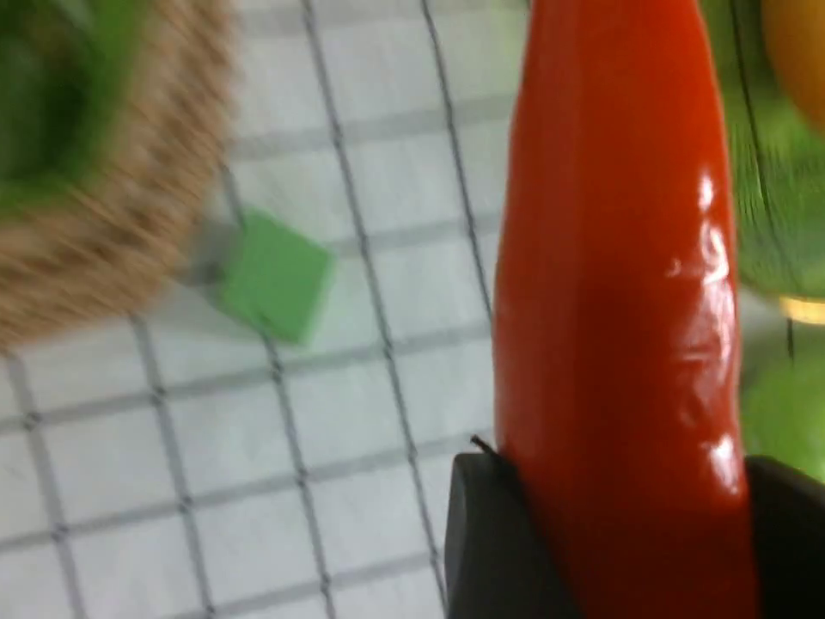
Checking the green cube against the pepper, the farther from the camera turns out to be the green cube.
